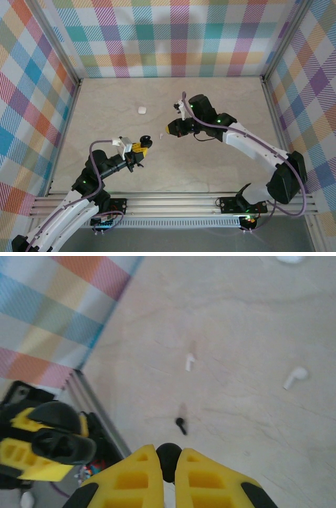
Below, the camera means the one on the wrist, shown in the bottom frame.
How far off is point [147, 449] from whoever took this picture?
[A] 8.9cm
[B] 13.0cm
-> A
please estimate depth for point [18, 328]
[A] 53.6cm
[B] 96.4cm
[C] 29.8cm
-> A
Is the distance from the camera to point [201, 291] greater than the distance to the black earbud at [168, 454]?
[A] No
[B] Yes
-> B
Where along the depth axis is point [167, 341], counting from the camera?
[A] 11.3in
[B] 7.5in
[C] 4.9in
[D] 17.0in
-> D
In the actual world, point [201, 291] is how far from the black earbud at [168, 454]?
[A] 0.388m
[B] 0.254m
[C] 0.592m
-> A
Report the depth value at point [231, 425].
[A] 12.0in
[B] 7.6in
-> A
